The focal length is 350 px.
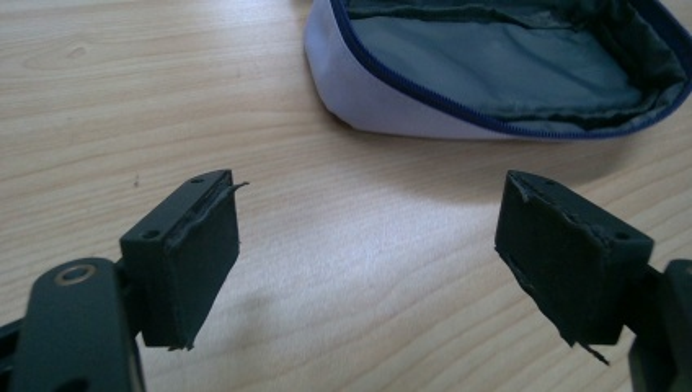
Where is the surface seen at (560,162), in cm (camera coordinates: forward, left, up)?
(19.8, -12.2, 1.8)

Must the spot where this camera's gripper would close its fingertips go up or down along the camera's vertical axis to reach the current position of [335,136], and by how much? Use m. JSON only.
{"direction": "up", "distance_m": 0.037}

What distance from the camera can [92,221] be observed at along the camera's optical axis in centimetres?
14.2

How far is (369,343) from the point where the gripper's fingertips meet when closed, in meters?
0.056

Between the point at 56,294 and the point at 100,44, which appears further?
the point at 100,44

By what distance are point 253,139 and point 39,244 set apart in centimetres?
9.5

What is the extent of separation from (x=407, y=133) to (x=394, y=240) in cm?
5.5

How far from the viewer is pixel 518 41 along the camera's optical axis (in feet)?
0.774

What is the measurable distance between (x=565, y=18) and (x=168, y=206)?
0.296 meters

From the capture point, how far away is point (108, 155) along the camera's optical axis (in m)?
0.158

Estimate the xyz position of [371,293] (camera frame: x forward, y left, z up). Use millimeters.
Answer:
(146, -11, -40)

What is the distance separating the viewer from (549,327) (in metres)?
0.150

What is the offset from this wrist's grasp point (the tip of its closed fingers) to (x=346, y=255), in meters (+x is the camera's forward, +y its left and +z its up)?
(0.040, 0.010, -0.019)

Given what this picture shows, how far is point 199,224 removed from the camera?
2.98 inches

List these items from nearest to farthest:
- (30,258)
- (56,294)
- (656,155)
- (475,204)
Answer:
(56,294), (30,258), (475,204), (656,155)

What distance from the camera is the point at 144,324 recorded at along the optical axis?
0.068m

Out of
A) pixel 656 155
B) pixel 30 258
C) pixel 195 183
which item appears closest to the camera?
pixel 195 183

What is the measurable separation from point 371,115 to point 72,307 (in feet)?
0.442

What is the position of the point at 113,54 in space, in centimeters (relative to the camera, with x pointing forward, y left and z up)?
(18.7, 12.3, 7.5)

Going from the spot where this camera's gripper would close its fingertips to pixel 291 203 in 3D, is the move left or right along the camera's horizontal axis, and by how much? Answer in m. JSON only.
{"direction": "left", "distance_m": 0.035}

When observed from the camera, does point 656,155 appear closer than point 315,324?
No

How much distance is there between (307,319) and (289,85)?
0.125 metres

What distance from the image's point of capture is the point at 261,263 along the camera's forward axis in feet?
0.476

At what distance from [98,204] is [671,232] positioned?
0.914 feet

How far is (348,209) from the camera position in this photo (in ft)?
0.536

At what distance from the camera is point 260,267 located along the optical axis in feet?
0.473

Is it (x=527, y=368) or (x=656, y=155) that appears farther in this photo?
(x=656, y=155)
